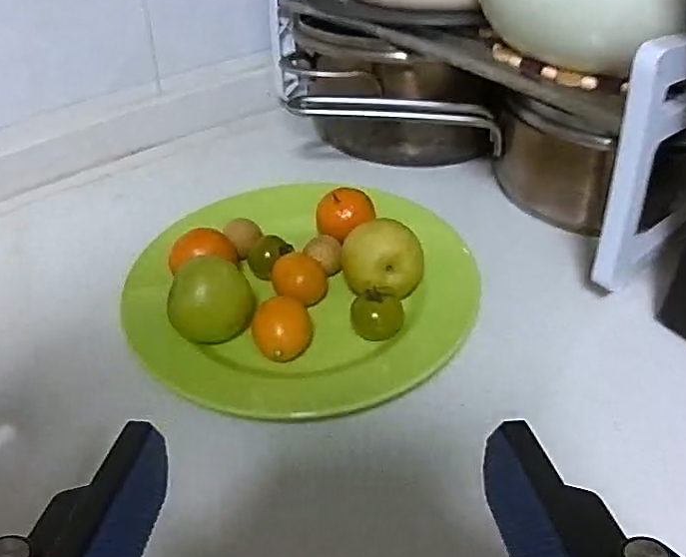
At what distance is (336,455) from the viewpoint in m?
0.30

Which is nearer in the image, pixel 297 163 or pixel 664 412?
pixel 664 412

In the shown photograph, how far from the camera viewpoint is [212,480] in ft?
0.93

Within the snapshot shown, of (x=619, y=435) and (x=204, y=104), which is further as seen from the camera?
(x=204, y=104)

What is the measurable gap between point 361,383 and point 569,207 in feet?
0.72

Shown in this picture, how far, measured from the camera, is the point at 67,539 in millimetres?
77

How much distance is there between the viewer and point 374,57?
17.70 inches

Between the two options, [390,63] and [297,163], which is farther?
[297,163]

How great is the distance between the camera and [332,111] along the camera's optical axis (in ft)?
1.49

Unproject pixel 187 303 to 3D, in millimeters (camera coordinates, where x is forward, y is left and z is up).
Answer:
(330, 85, -14)

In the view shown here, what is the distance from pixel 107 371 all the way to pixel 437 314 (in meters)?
0.20

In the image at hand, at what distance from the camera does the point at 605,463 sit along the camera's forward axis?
11.10 inches

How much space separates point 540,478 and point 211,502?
0.22m

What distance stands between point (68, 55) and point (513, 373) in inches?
17.98

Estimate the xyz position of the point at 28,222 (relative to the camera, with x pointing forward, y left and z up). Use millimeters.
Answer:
(477, 269, 47)

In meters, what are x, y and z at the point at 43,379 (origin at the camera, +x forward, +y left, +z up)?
(0.337, 0.180, -0.062)

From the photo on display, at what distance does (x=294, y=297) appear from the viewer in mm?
345

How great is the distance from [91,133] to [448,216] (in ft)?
1.10

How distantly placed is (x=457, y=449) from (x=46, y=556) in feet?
0.81

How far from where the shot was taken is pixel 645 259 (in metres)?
0.38

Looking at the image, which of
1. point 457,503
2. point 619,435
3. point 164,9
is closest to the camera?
point 457,503

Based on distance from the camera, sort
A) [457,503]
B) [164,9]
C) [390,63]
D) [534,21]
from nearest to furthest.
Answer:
[457,503] < [534,21] < [390,63] < [164,9]

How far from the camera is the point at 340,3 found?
48.6cm
